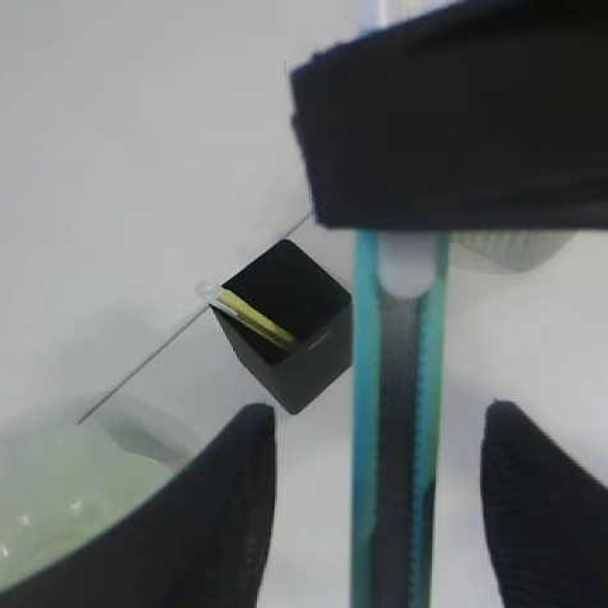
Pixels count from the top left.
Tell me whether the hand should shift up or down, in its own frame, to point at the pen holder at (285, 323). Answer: down
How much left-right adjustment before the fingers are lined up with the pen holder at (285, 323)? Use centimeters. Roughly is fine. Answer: left: 7 cm
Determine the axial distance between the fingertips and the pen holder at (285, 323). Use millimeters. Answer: 378 mm
